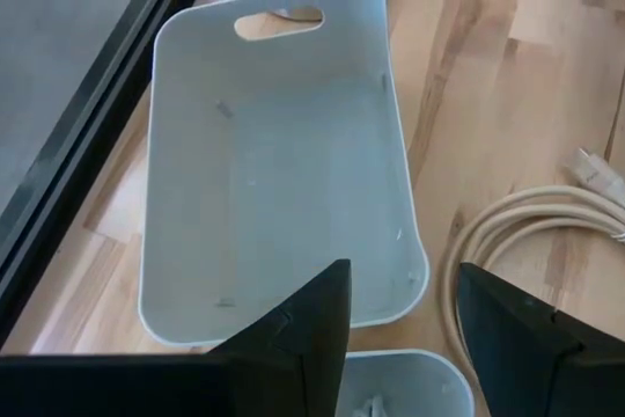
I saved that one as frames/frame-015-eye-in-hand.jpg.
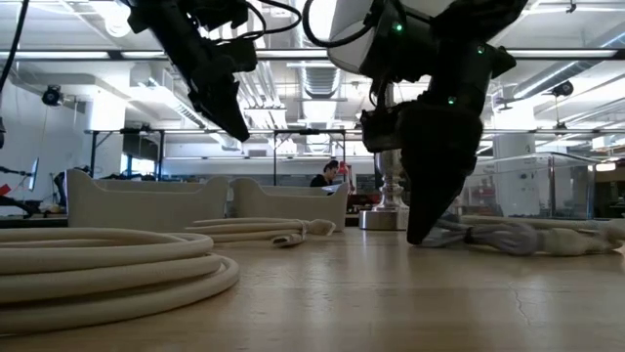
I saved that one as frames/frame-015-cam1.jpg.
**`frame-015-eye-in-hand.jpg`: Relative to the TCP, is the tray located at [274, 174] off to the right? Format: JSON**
{"answer": false}

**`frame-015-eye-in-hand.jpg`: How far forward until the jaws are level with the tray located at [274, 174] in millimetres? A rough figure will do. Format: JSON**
{"answer_mm": 174}

